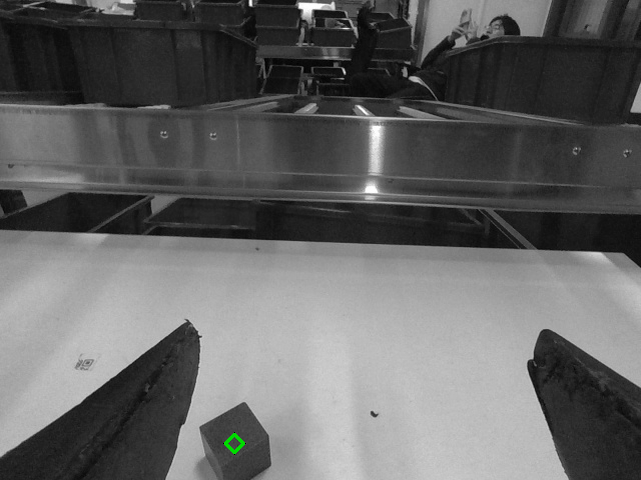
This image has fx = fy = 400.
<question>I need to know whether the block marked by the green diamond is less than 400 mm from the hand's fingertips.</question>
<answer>Yes.</answer>
